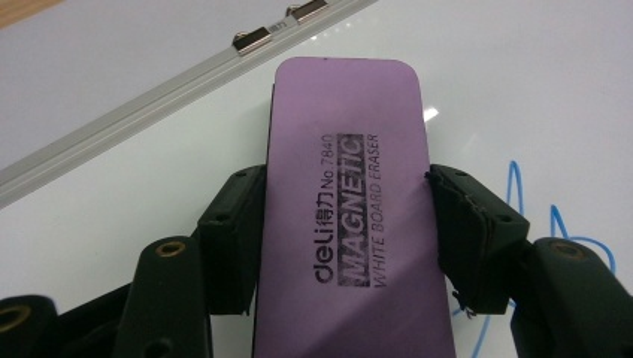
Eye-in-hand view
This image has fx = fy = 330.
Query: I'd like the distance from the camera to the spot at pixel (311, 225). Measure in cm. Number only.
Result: 8.3
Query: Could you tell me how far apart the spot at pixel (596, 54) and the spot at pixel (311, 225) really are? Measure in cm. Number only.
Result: 15.8
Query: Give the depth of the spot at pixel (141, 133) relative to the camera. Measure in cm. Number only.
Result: 14.5
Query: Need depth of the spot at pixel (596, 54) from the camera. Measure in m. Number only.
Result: 0.145
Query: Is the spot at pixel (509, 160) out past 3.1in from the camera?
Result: Yes
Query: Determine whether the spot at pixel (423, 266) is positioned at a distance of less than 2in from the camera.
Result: No
